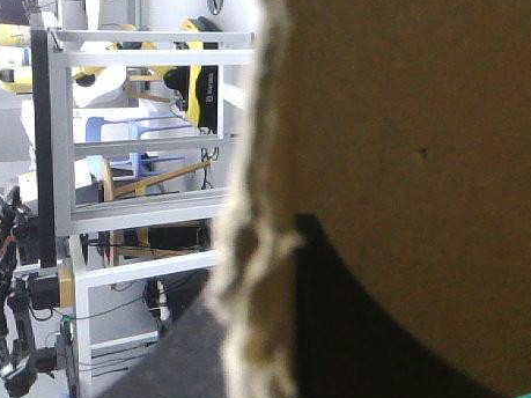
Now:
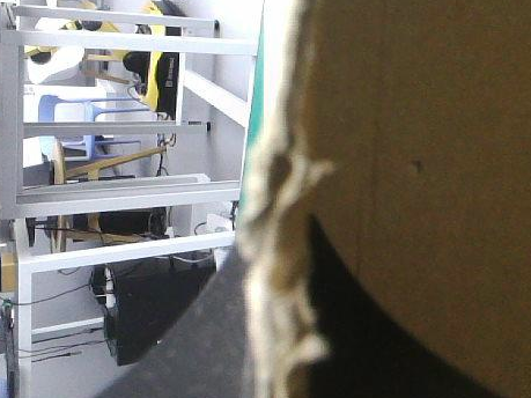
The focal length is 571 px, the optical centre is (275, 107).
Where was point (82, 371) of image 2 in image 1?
hidden
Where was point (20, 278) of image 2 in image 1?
[77, 293]
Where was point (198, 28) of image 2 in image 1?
[234, 41]
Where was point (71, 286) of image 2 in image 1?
[125, 300]
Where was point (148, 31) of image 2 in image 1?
[186, 48]
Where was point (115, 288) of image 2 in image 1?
[168, 300]
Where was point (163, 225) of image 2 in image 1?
[211, 238]
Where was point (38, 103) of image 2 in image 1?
[85, 125]
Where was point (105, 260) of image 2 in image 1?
[157, 273]
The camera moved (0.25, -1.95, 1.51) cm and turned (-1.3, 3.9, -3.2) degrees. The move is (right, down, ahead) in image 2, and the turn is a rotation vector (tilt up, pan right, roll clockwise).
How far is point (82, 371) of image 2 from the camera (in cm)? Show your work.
Same point in image 1: hidden, so can't triangulate
Depth ≈ 265.7 cm
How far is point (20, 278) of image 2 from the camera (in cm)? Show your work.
Same point in image 1: (77, 293)
Lens distortion: small
With the camera's turn undone = (77, 293) rotated by (1.3, -3.9, 3.2) degrees = (24, 271)
Shift in y = 271 − 278 = -7 px, too small to triangulate
Depth ≈ 196.7 cm
